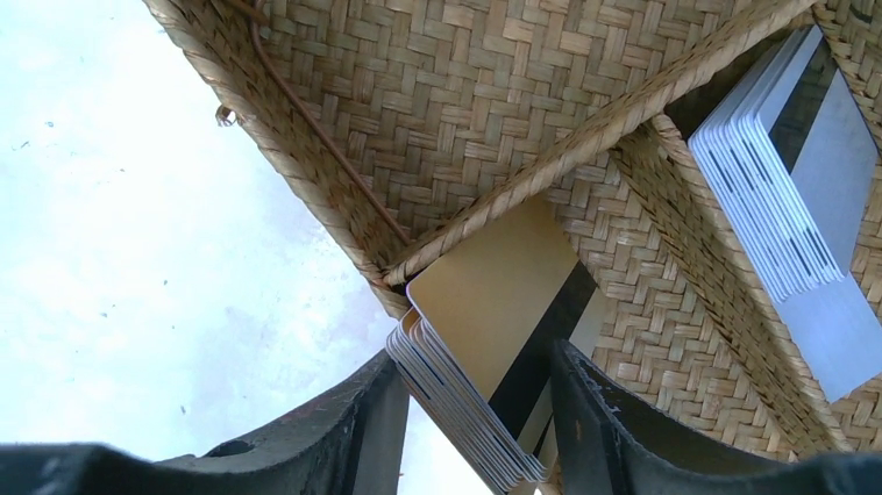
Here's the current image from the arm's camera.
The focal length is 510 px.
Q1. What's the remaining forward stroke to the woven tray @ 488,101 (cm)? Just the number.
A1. 8.1

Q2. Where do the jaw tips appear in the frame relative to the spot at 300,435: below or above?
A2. above

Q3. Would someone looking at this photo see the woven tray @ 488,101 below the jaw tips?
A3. no

